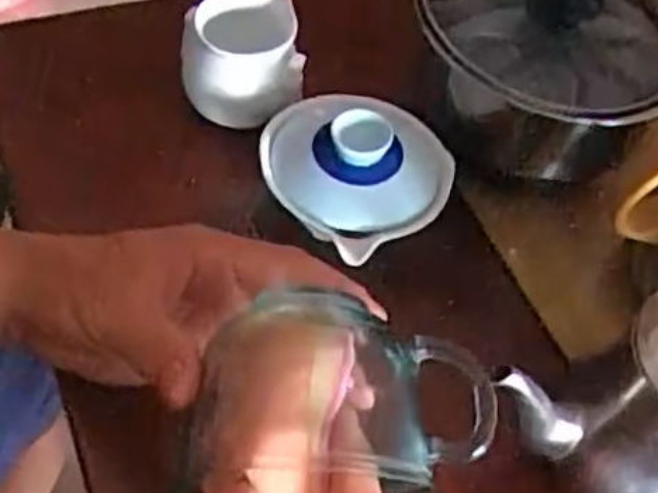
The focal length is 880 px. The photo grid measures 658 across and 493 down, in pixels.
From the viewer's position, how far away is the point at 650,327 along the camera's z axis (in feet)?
1.323

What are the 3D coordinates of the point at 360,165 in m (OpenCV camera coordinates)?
(0.016, -0.043, 0.464)

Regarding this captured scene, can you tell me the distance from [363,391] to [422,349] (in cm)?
5.1

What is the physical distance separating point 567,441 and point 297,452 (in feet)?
0.504

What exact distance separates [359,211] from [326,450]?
17.6 cm

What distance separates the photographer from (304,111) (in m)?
0.506

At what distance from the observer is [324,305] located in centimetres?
34.2

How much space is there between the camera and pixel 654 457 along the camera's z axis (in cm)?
37.8

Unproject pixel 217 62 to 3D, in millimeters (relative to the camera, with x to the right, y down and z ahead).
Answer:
(-63, -103, 486)

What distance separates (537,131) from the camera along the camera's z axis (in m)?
0.504

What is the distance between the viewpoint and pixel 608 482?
0.399m

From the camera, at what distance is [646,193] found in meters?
0.436

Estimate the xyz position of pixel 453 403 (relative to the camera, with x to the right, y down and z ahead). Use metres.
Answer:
(0.049, 0.062, 0.358)

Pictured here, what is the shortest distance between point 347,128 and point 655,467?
0.216 m

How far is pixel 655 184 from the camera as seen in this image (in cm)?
42.9

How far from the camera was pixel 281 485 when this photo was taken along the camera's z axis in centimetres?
30.3
